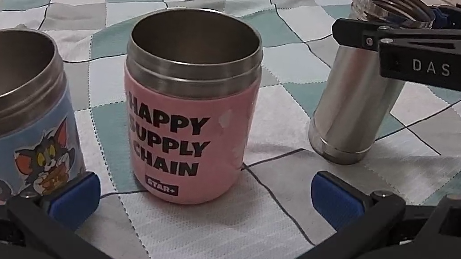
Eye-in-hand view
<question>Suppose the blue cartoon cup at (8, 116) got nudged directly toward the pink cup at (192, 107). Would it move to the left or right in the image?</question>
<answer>right</answer>
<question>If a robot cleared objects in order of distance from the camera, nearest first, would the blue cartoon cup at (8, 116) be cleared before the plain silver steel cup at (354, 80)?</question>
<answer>yes</answer>
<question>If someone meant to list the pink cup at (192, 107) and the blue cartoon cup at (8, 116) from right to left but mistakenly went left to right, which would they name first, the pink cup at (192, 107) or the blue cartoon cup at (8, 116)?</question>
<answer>the blue cartoon cup</answer>
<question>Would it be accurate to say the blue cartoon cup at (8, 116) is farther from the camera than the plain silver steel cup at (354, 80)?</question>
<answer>no</answer>
